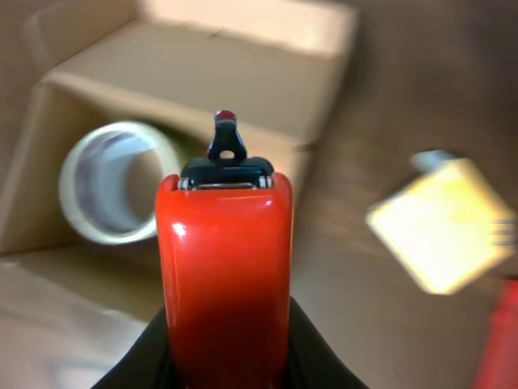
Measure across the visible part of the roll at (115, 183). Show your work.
Physical span ~ 9.4 cm
Edge pixels: (93, 240), (139, 123)
Span in pixels = sqrt((139 - 93)**2 + (240 - 123)**2) = 126 px
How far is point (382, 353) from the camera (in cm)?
29.4
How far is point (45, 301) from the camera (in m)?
0.350
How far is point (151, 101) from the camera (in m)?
0.234
